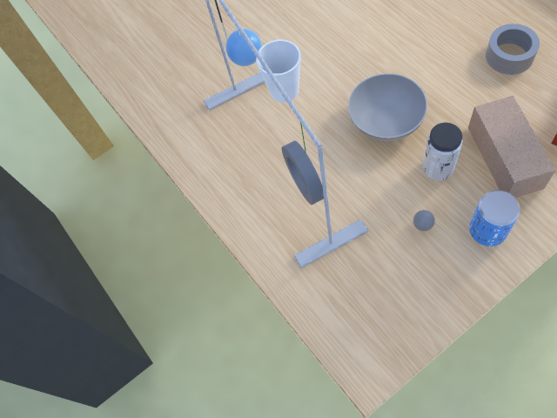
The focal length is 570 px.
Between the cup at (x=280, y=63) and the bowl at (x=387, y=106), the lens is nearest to the cup.
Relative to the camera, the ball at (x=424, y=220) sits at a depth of 1.15 m.
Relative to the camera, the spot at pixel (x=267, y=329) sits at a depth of 2.02 m.
